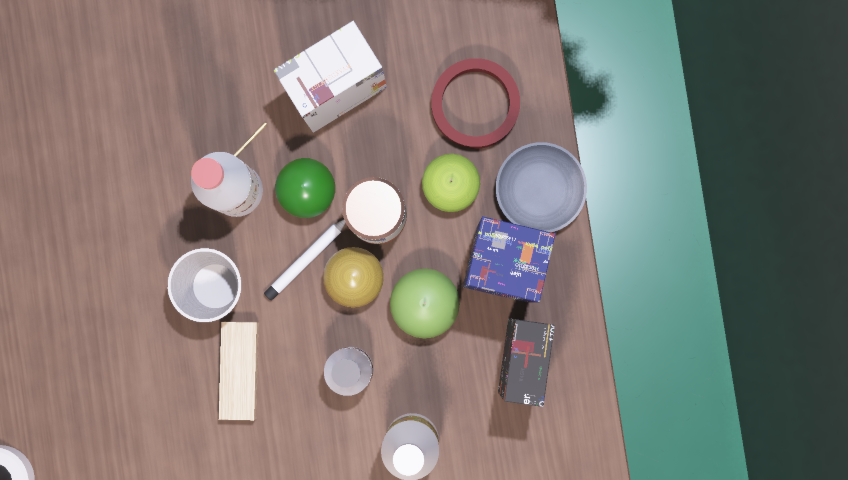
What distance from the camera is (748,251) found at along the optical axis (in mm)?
2263

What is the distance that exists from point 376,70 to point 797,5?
498mm

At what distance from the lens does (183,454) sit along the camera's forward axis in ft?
5.827

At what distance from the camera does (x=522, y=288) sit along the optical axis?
1.581 m

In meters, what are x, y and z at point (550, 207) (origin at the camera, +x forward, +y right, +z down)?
(1.780, 0.142, -0.037)

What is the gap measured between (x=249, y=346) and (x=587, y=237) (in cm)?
39.7

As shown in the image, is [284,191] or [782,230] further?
[782,230]

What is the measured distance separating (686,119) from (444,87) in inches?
35.13

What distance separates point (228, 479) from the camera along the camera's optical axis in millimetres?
1774

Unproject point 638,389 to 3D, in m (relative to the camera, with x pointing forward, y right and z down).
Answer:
(2.546, 0.345, 0.240)

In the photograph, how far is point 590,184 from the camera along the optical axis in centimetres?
256.0

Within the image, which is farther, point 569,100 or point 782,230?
point 782,230

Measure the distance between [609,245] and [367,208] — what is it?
962mm

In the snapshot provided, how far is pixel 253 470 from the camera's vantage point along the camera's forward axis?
1775 mm

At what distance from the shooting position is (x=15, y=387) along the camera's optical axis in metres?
1.781

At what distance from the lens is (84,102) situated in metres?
1.794
